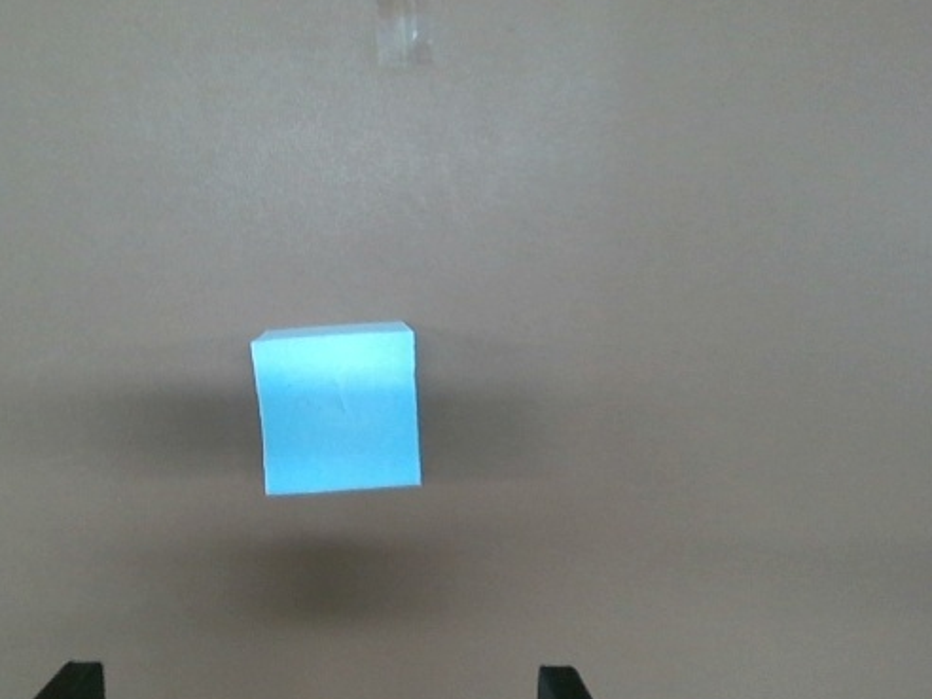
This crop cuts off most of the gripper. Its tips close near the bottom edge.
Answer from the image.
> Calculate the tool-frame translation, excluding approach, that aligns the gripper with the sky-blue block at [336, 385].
0.2cm left / 5.8cm up
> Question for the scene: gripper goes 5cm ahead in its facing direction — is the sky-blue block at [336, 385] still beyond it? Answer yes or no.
yes
